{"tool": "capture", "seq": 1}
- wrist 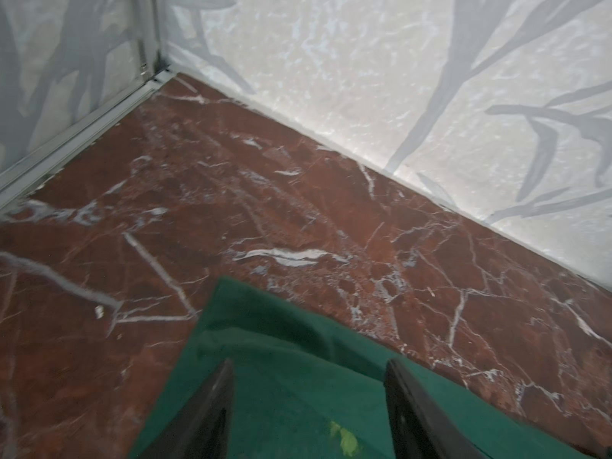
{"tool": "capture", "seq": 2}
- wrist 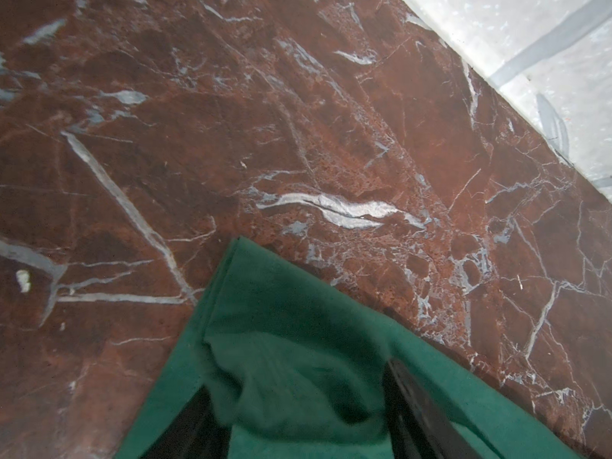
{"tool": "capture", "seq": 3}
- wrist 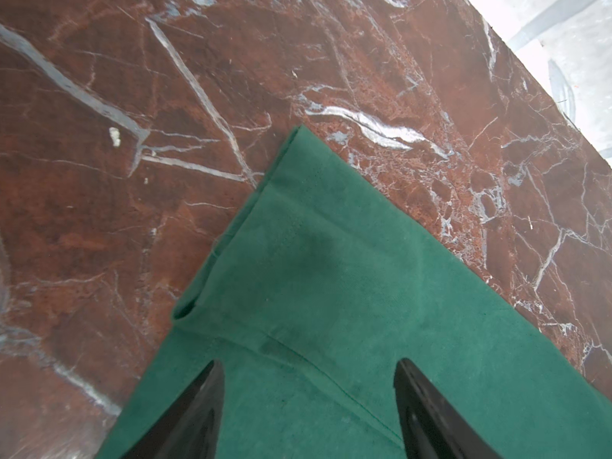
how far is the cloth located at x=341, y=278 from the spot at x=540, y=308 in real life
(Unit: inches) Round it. 8
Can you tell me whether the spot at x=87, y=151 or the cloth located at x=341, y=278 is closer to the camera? spot at x=87, y=151
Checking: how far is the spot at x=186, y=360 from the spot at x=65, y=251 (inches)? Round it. 3
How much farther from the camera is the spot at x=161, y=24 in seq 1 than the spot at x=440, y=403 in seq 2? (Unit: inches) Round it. 7
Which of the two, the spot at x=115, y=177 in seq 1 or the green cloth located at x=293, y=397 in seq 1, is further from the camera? spot at x=115, y=177 in seq 1
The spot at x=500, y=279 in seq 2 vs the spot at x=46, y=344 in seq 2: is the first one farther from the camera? Yes
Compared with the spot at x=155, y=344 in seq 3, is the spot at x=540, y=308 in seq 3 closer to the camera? No
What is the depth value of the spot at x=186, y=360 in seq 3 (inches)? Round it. 5
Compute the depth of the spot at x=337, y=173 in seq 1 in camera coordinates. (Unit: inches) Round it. 14
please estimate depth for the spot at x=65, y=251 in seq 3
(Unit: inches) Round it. 4
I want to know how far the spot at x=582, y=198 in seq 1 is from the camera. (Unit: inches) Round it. 15
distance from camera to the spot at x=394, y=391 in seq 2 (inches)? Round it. 3
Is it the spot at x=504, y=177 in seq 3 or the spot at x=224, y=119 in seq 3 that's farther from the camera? spot at x=504, y=177 in seq 3
